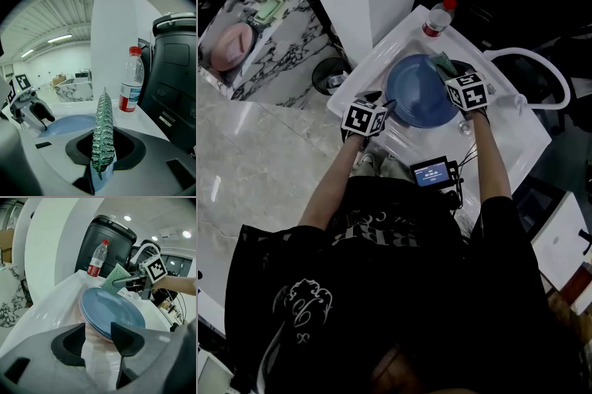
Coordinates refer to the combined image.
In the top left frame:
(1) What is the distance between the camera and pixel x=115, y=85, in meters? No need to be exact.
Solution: 0.30 meters
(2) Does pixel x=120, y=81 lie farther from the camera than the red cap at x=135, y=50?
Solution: yes
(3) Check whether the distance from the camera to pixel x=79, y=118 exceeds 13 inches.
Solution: no
